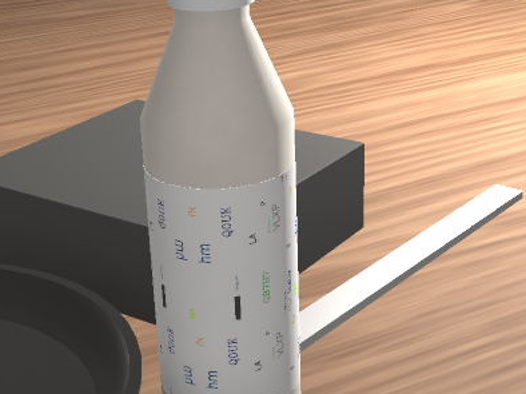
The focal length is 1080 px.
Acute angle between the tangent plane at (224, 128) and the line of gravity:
23°
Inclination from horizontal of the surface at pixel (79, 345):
32°
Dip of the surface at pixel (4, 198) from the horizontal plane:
90°
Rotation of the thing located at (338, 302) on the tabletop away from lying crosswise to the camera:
51°
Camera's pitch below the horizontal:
23°
